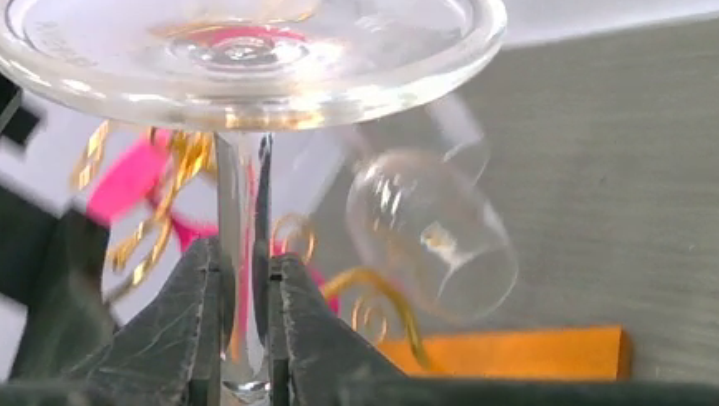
Looking through the camera, the point at (583, 332) is about 21 inches away.
The distance from the camera to the point at (668, 63) is 27 inches.
From where the picture was taken, the point at (43, 342) is about 9 inches away.
The camera is separated from the point at (557, 20) by 31 inches.
Between the point at (587, 295) and the point at (471, 111), the object deeper in the scene is the point at (471, 111).
The depth of the point at (277, 314) is 4 inches.
The distance of the point at (587, 295) from the point at (471, 111) is about 12 inches.
As the crow flies, the point at (43, 342) to the point at (277, 314) is 6 inches.
